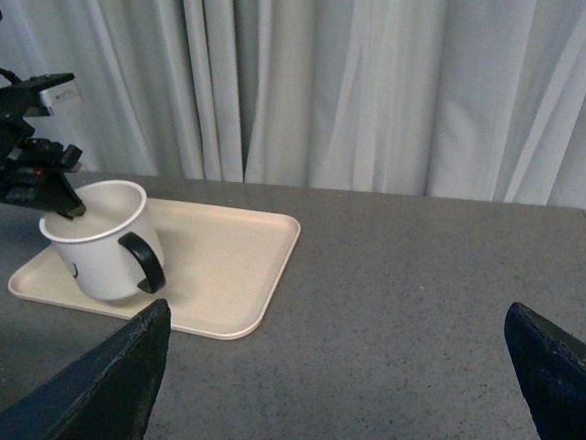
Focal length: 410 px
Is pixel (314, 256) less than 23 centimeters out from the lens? no
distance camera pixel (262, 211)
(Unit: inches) 23.6 inches
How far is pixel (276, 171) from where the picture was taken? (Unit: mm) 692 millimeters
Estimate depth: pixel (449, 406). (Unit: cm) 33.5 centimeters
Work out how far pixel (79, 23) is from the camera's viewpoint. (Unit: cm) 62.3 centimeters
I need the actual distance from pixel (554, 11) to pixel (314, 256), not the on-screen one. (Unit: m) 0.400 meters
